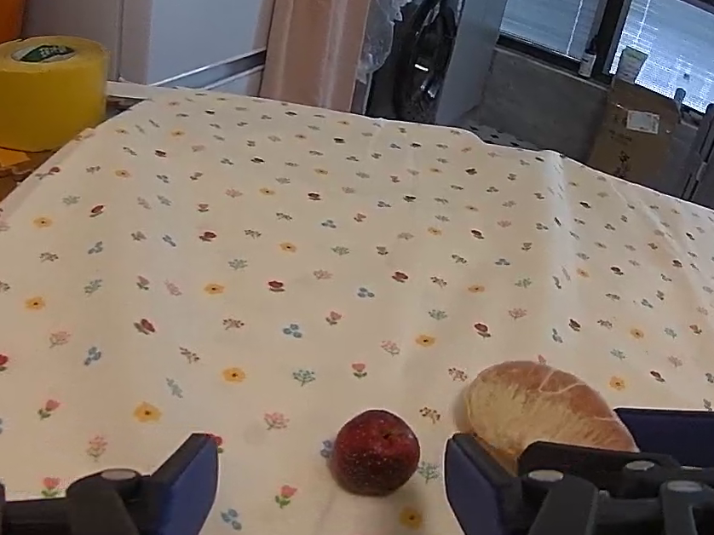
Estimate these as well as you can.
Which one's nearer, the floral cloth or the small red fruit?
small red fruit
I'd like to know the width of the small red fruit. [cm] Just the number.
3
